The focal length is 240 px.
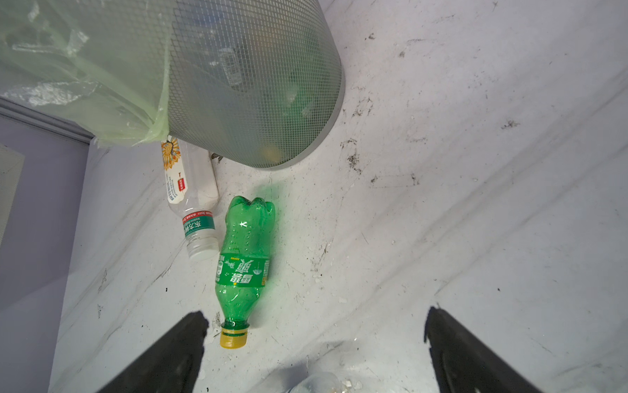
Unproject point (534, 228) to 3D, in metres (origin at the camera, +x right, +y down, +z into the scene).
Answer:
(0.190, 0.025, 0.204)

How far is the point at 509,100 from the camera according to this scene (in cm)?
23.1

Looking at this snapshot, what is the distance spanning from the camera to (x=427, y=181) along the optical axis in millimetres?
251

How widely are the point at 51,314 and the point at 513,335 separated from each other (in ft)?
2.87

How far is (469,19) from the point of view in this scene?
10.45 inches

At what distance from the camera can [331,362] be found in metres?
0.26

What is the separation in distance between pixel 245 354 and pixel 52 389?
0.53 meters

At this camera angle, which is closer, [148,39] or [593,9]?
[148,39]

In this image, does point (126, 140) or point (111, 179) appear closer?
point (126, 140)

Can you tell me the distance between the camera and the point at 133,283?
0.45 metres

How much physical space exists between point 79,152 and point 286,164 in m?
0.76

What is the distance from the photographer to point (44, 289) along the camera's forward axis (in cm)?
56.2

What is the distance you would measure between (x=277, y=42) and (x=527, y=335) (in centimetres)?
30.6

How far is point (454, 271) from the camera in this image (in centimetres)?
22.4

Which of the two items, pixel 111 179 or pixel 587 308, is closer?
pixel 587 308

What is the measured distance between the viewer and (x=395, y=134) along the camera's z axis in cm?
27.7

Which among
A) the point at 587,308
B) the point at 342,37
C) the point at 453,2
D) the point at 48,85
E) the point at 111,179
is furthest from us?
the point at 111,179

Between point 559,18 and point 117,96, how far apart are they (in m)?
0.39

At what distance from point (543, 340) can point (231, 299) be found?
28.6 cm

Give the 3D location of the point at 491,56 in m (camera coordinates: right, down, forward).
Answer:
(0.189, -0.139, 0.247)

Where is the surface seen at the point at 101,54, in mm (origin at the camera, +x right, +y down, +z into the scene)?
(-117, -73, 127)

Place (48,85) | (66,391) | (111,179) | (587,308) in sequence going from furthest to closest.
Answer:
(111,179), (66,391), (587,308), (48,85)

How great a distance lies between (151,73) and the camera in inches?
5.90
